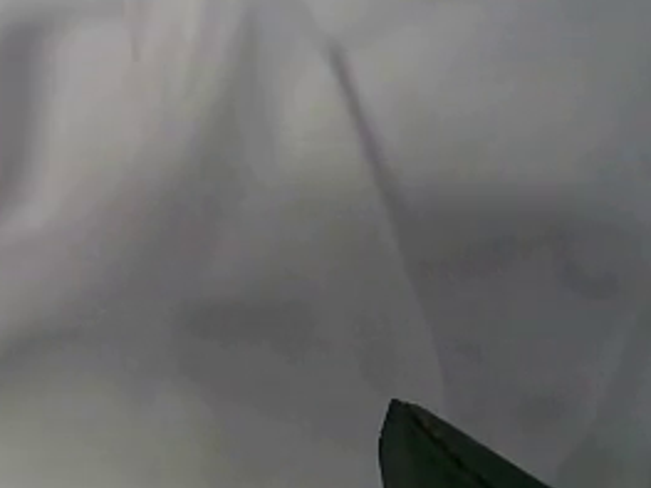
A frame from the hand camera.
lens-to-surface at [577, 87] distance: 0.18 meters
depth diff the surface at [65, 367] - the surface at [615, 313]: 0.03 meters
the surface at [493, 196] camera distance: 0.19 meters
the surface at [451, 196] range from camera: 0.20 meters
the surface at [87, 464] depth value: 0.23 meters
the surface at [206, 348] camera depth: 0.22 meters
